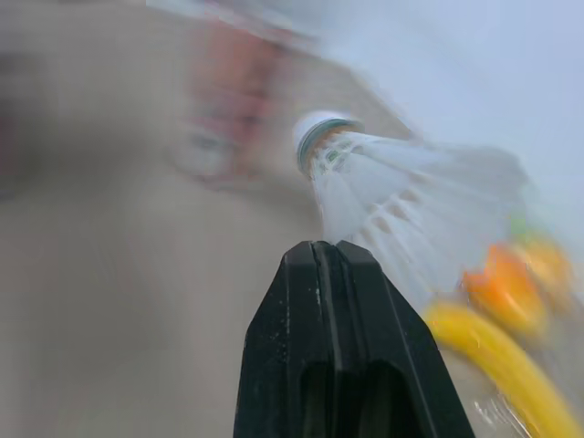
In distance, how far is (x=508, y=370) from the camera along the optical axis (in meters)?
0.29

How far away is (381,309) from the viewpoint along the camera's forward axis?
65mm

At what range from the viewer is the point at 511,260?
0.37m

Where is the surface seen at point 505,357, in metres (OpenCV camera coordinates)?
(0.175, 0.115, 0.292)

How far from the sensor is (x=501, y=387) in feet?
0.94

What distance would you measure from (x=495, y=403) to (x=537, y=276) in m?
0.17

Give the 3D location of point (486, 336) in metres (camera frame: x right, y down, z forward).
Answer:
(0.163, 0.100, 0.300)

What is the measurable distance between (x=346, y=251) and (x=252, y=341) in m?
0.03

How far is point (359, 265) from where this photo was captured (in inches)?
2.89

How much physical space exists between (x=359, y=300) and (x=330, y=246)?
0.02 metres

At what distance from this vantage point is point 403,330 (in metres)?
0.06

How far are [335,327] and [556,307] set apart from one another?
1.437ft

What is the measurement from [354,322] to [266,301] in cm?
1.7

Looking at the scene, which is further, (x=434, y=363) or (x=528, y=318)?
(x=528, y=318)

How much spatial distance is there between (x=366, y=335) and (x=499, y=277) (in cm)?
35.1

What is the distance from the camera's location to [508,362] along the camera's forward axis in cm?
28.9

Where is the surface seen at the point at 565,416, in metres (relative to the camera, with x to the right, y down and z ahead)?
(0.207, 0.152, 0.270)

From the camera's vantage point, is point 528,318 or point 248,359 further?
point 528,318

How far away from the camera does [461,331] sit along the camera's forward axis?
300mm

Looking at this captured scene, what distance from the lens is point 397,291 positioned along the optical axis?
71mm

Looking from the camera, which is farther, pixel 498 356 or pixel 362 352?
pixel 498 356
